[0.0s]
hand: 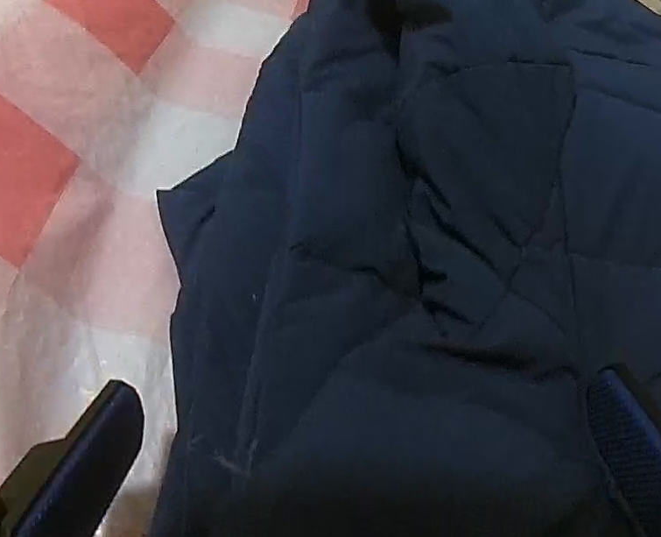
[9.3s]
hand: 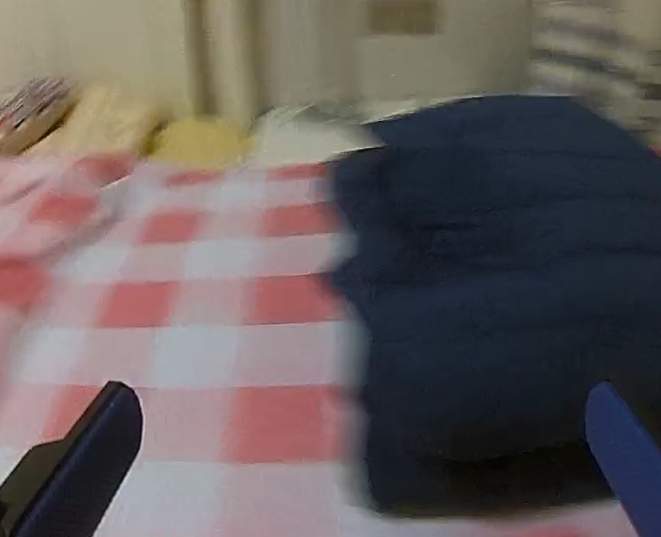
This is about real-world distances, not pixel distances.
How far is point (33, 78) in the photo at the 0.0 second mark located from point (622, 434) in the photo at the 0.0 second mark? Best guess: 19.8 cm.
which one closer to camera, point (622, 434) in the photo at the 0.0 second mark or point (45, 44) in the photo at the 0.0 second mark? Point (622, 434) in the photo at the 0.0 second mark is in front.
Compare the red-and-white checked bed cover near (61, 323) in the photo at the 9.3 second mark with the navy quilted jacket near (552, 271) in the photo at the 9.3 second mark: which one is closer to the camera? That's the navy quilted jacket.
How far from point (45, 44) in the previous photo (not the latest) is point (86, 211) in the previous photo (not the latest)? Just about 7.0 cm.
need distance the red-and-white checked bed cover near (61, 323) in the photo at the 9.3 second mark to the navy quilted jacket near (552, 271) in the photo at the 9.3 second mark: Close to 32.3 cm.
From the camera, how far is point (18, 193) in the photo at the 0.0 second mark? That's 14.1 cm.
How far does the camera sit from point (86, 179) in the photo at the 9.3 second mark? It's 49.8 cm away.
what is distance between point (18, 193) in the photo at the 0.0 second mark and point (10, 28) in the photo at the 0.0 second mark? Roughly 7.0 cm in a straight line.
